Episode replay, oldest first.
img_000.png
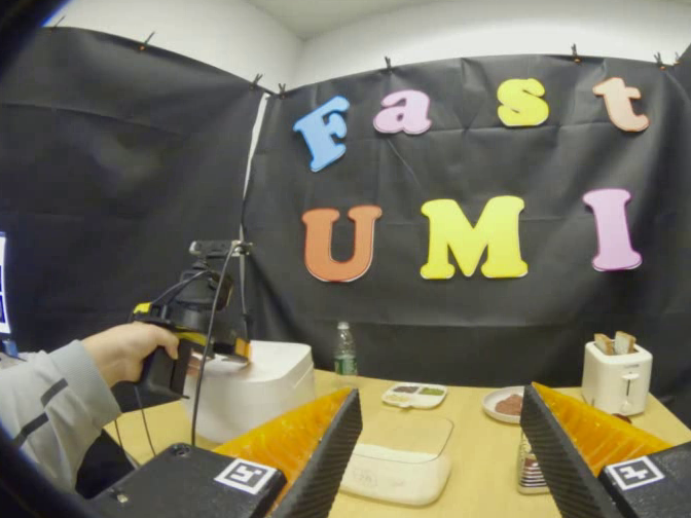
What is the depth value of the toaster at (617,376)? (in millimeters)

Its depth is about 451 millimetres.

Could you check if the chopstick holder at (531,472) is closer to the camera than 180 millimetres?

No

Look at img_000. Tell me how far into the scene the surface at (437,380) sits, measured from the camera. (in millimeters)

1002 millimetres from the camera.

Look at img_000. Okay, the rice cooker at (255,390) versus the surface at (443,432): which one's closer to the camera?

That's the rice cooker at (255,390).

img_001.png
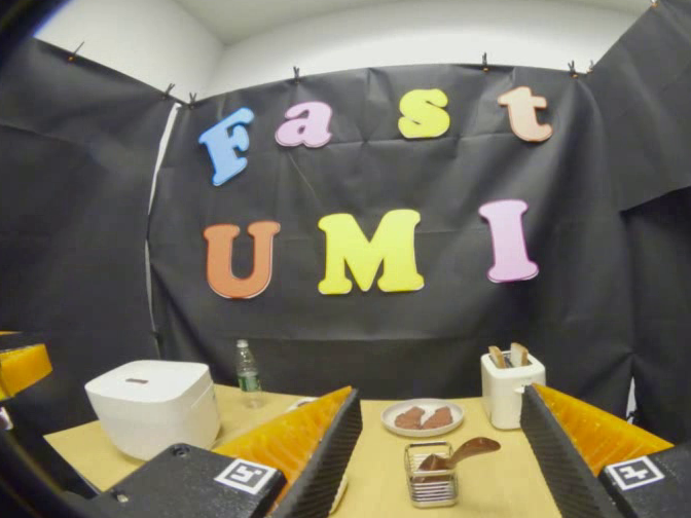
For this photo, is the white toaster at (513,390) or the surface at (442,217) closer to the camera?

The closer one is the white toaster at (513,390).

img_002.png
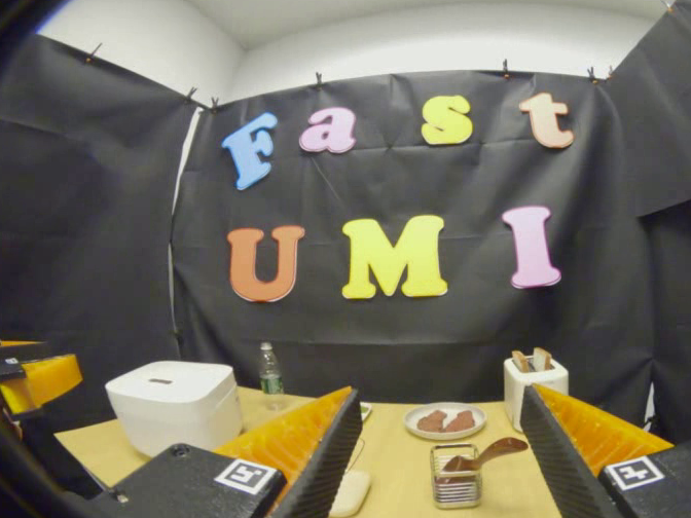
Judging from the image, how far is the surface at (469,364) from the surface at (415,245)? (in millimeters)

They're about 485 millimetres apart.

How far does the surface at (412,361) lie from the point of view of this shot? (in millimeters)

Somewhere near 1019 millimetres.

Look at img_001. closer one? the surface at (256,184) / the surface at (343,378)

It looks like the surface at (343,378) is nearer.

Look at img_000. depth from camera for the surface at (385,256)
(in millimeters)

1134 millimetres or so.

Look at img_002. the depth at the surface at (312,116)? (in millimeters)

Close to 1271 millimetres.

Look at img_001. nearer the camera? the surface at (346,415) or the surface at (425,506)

I'd say the surface at (346,415).

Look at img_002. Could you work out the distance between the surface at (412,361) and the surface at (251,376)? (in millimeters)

About 597 millimetres, straight-line.

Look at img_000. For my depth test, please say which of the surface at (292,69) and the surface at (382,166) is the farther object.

Probably the surface at (292,69).

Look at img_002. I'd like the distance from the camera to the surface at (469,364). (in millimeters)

The depth is 961 millimetres.

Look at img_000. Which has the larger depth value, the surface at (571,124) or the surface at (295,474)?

the surface at (571,124)

